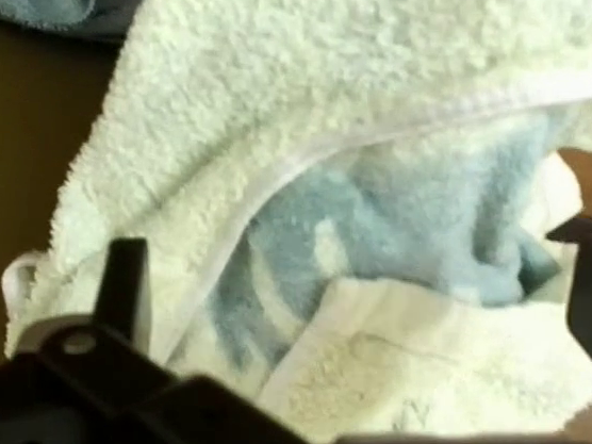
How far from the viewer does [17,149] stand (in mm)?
349

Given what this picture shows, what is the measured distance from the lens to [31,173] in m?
0.338

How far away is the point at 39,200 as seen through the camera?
325mm

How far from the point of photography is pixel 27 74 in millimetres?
409

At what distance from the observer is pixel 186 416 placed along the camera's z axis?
91 mm

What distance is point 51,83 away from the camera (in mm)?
411

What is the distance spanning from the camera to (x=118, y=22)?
1.488 feet
